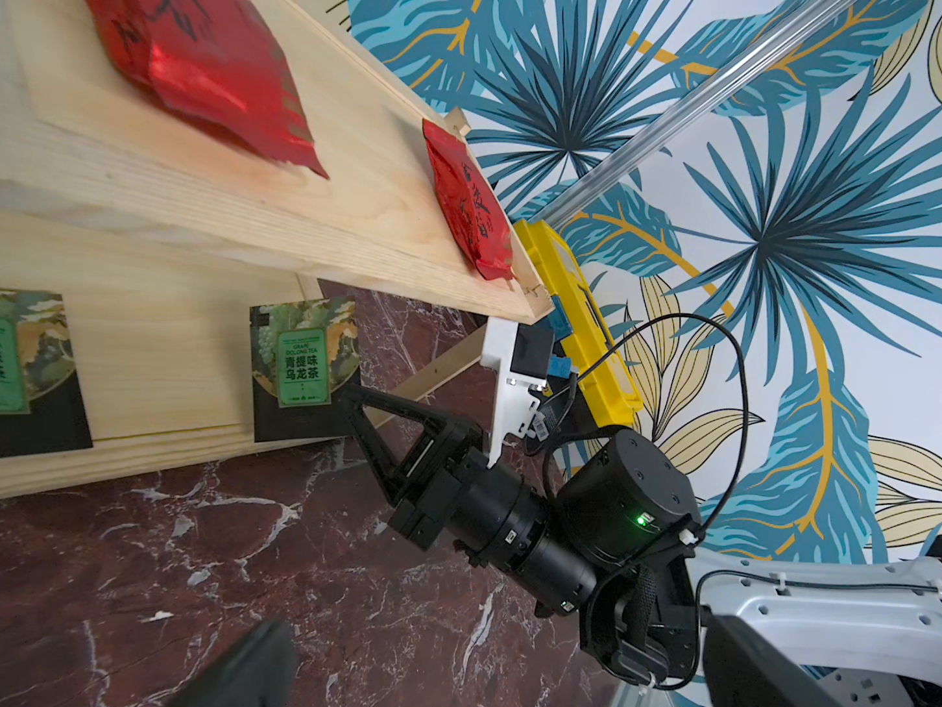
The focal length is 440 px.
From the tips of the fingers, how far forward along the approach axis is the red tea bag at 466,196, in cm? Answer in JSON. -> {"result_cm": 23.1}
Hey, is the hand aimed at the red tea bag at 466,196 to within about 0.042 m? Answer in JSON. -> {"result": false}
